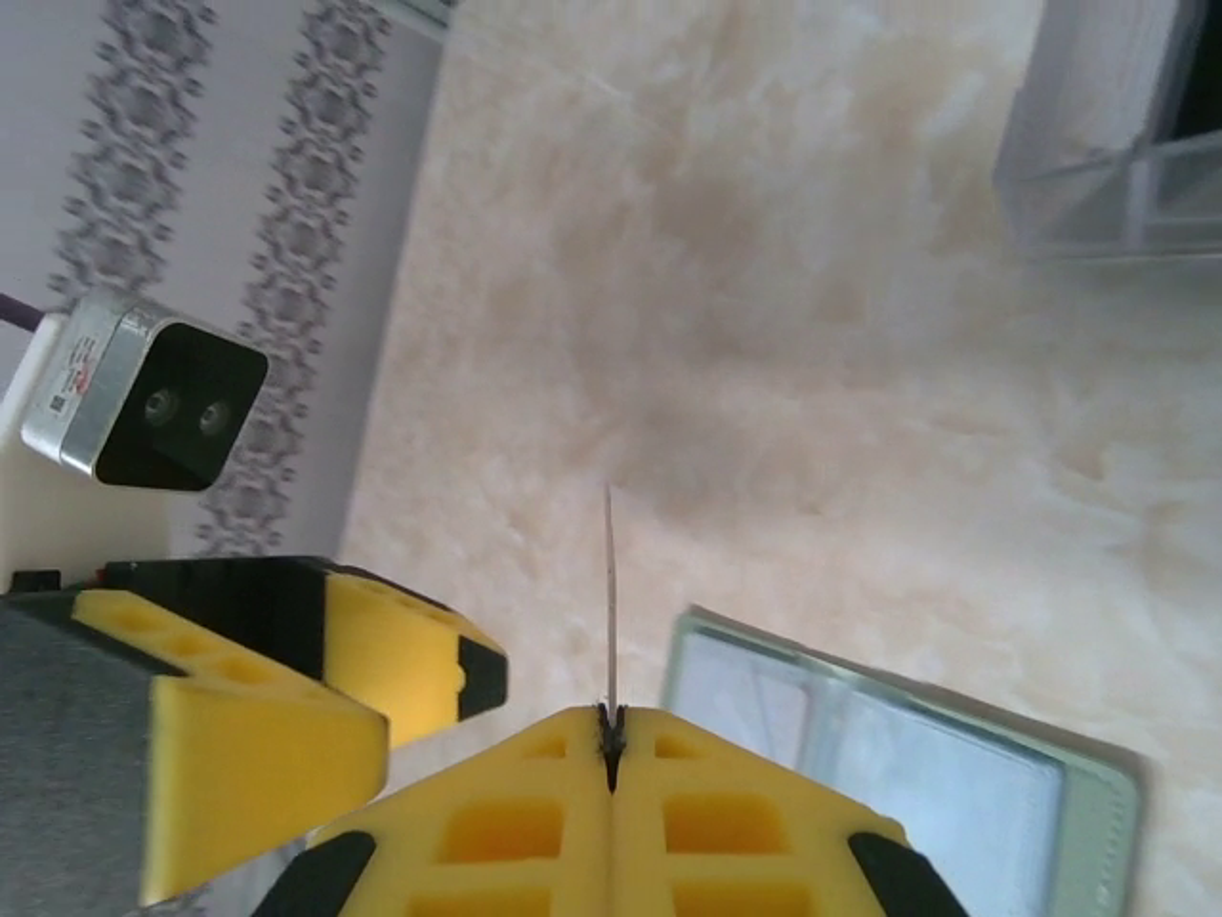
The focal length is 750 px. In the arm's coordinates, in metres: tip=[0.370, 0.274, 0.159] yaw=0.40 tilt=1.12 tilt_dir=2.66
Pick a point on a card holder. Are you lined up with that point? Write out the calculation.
Card holder: at (896, 784)
Spot straight below the gripper: (1104, 727)
Offset right in the picture ≈ -0.054 m
Offset up in the picture ≈ -0.015 m
Picture right, in the arm's axes = (cos(yaw), sin(yaw)) = (cos(0.40), sin(0.40)) = (0.921, 0.389)
Picture up, in the arm's axes = (-sin(yaw), cos(yaw)) = (-0.389, 0.921)
Move = offset right * picture right + offset up * picture up = -0.054 * (0.921, 0.389) + (-0.015) * (-0.389, 0.921) = (-0.044, -0.035) m
Goal = tip + move = (0.370, 0.274) + (-0.044, -0.035) = (0.326, 0.239) m
Length of the move = sqrt((-0.044)^2 + (-0.035)^2) = 0.056 m
Lined up (within 0.02 m)? 0.056 >= 0.02, so no
